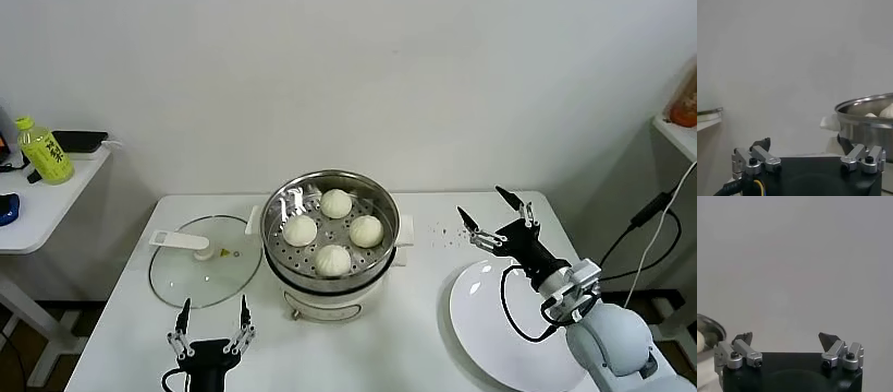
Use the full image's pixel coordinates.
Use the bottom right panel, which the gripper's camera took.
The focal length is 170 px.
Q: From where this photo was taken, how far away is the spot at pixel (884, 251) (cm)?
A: 47.3 cm
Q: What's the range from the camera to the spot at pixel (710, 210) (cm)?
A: 63.5 cm
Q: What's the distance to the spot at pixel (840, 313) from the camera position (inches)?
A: 19.0 in
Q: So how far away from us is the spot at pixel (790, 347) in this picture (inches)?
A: 20.4 in
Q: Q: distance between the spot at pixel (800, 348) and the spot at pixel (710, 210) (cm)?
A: 59.8 cm
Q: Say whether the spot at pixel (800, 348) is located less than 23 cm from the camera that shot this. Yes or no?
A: no
